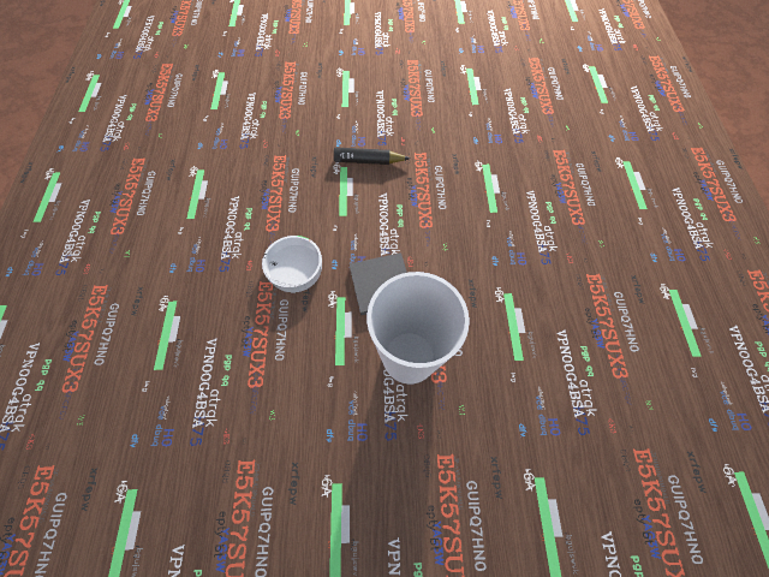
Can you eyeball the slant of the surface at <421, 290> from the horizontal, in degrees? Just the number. 84
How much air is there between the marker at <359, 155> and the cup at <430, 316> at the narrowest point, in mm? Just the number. 205
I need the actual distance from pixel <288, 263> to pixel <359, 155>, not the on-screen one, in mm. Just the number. 156
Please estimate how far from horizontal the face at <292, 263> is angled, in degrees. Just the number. 0
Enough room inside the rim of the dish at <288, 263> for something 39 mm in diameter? yes
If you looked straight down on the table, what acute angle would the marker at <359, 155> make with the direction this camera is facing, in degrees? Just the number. 86
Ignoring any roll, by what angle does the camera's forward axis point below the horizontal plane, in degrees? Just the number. 65
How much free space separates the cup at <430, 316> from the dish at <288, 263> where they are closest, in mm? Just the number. 94
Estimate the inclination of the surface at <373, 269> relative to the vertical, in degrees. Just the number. 90
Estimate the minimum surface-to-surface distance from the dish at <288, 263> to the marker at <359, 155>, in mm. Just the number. 115
